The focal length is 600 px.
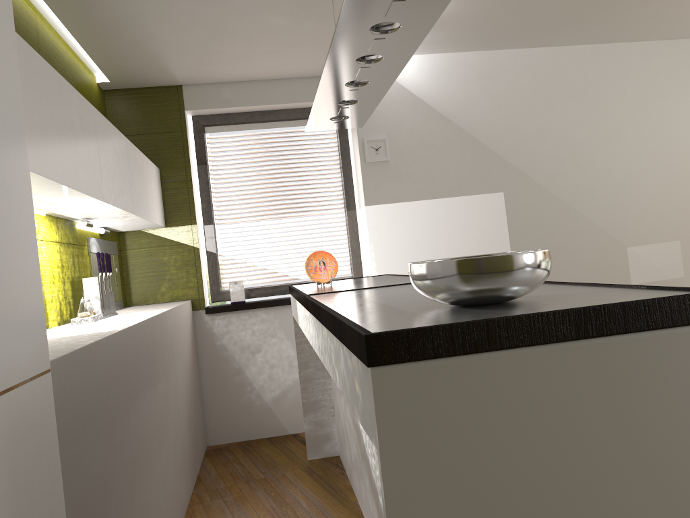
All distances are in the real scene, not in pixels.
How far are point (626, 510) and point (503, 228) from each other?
3.73 meters

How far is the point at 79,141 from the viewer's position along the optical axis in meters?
2.40

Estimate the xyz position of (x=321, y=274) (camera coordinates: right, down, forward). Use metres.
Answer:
(-0.13, 0.09, 3.23)

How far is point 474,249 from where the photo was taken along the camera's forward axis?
459 centimetres

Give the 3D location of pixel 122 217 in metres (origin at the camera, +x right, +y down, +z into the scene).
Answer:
(-1.27, -0.24, 3.40)

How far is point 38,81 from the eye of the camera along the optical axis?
200cm

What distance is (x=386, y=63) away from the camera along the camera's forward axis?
7.46ft

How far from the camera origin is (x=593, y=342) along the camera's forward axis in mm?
1018

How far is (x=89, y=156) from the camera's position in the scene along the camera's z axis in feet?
8.31

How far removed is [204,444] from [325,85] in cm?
287

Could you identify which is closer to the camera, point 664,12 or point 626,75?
point 664,12

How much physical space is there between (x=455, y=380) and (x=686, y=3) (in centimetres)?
424

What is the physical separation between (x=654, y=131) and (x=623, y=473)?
451cm

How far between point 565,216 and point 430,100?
1401 mm

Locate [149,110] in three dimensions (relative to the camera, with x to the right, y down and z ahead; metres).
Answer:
(-1.44, -1.08, 4.38)

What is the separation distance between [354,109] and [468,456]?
2.22 metres

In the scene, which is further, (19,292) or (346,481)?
(346,481)

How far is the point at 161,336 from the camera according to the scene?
303 cm

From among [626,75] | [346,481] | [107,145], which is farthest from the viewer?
[626,75]

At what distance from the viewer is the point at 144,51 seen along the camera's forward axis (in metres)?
3.69

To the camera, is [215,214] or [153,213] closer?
[153,213]

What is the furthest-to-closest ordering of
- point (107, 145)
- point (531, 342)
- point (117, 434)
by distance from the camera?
point (107, 145), point (117, 434), point (531, 342)

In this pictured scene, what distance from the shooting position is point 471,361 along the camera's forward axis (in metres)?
0.99
